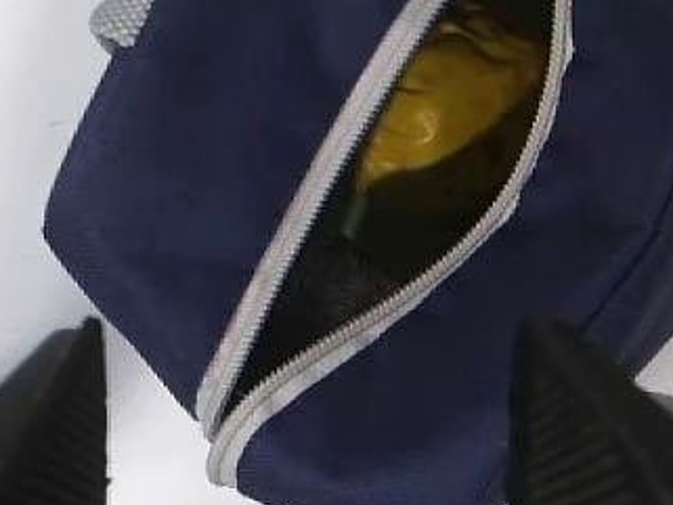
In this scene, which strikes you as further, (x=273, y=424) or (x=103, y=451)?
(x=273, y=424)

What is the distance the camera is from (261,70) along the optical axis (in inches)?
9.00

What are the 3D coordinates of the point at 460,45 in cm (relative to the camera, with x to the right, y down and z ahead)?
(3.5, -5.9, 29.0)

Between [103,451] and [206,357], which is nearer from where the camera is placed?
[103,451]

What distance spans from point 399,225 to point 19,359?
0.21 metres

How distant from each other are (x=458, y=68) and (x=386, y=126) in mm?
26

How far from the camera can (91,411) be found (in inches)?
4.43

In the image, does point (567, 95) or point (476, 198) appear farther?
point (476, 198)

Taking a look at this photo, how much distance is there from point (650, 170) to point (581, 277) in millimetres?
25

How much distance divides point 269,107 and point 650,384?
22.3cm

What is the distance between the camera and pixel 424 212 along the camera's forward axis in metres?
0.32

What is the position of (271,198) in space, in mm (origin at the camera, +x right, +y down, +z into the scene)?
(-15, -12, 229)

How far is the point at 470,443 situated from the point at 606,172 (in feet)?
0.20

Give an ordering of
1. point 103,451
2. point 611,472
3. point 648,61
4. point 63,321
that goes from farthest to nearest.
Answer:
point 63,321, point 648,61, point 103,451, point 611,472

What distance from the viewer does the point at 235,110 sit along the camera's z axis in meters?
0.23

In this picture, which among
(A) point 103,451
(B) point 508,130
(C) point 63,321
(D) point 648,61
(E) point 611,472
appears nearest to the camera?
(E) point 611,472

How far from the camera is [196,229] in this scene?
234mm

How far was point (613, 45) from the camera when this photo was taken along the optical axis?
0.671ft

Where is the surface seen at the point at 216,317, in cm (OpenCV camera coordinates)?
(-2.7, 1.5, 23.5)

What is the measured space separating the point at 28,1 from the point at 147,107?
0.881ft

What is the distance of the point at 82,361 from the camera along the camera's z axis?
0.351ft

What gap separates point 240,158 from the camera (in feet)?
0.76

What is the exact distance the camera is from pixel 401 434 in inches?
8.72
